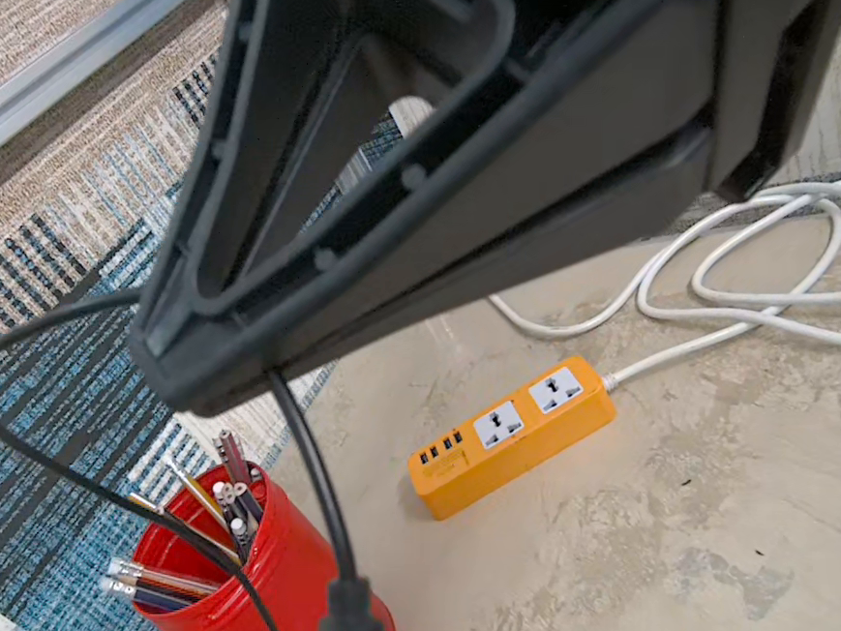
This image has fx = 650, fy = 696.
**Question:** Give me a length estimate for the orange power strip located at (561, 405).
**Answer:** 6.1 inches

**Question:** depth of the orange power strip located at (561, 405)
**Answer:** 19.0 inches

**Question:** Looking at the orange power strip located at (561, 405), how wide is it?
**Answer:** 2.2 inches

